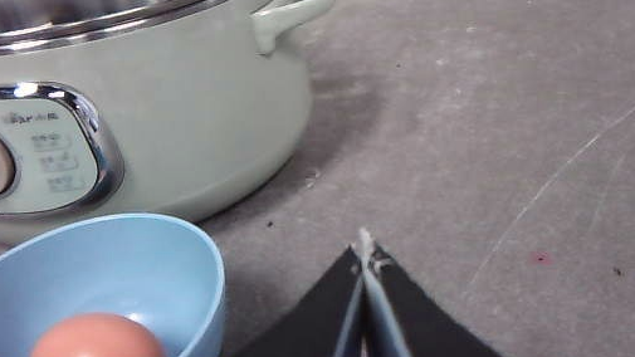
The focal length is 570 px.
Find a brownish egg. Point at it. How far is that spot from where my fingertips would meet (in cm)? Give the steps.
Where the fingertips would meet: pixel (365, 258), depth ≈ 13.4 cm
Brownish egg: pixel (96, 346), depth ≈ 23.2 cm
Ahead = object depth - fingertip depth = 23.2 - 13.4 = 9.8 cm
Right of the fingertips ≈ -11.0 cm
Down from the fingertips ≈ 5.4 cm
Distance = √(ahead² + right² + down²) = √(9.8² + (-11.0)² + 5.4²) = 15.7 cm
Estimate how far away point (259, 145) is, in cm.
34.1
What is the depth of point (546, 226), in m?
0.324
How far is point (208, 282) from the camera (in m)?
0.257
